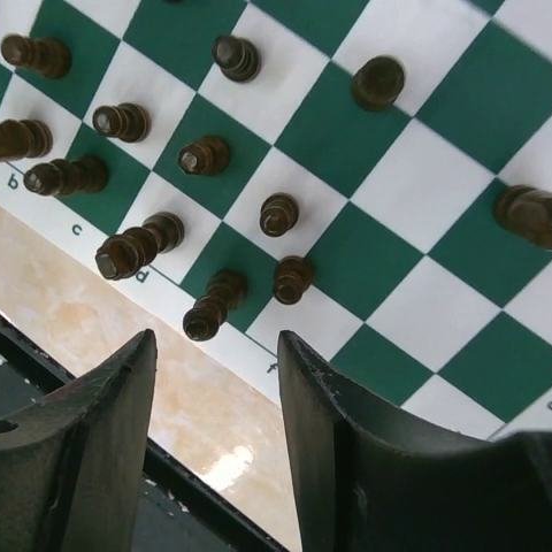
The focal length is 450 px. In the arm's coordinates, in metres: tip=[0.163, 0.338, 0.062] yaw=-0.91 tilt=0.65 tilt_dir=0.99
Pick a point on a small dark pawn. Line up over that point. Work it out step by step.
Small dark pawn: pixel (378, 83)
Where the gripper would land: (230, 321)
Error right in the picture ≈ 0.045 m
Error up in the picture ≈ 0.081 m
Picture right, in the arm's axes = (cos(yaw), sin(yaw)) = (cos(-0.91), sin(-0.91)) = (0.614, -0.790)
Picture up, in the arm's axes = (-sin(yaw), cos(yaw)) = (0.790, 0.614)
Move = error right · picture right + error up · picture up = 0.045 · (0.614, -0.790) + 0.081 · (0.790, 0.614) = (0.092, 0.014) m
New position = tip + move = (0.163, 0.338) + (0.092, 0.014) = (0.255, 0.352) m
Length of the move = √(0.092² + 0.014²) = 0.093 m
Lined up to begin with (within 0.02 m)? 0.093 ≥ 0.02, so no
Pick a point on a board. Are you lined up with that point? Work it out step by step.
Board: pixel (465, 322)
Where the gripper would land: (230, 321)
Error right in the picture ≈ 0.090 m
Error up in the picture ≈ -0.004 m
Picture right, in the arm's axes = (cos(yaw), sin(yaw)) = (cos(-0.91), sin(-0.91)) = (0.614, -0.790)
Picture up, in the arm's axes = (-sin(yaw), cos(yaw)) = (0.790, 0.614)
Move = error right · picture right + error up · picture up = 0.090 · (0.614, -0.790) + (-0.004) · (0.790, 0.614) = (0.052, -0.074) m
New position = tip + move = (0.163, 0.338) + (0.052, -0.074) = (0.215, 0.264) m
Length of the move = √(0.052² + (-0.074)²) = 0.090 m
Lined up (within 0.02 m)? 0.090 ≥ 0.02, so no
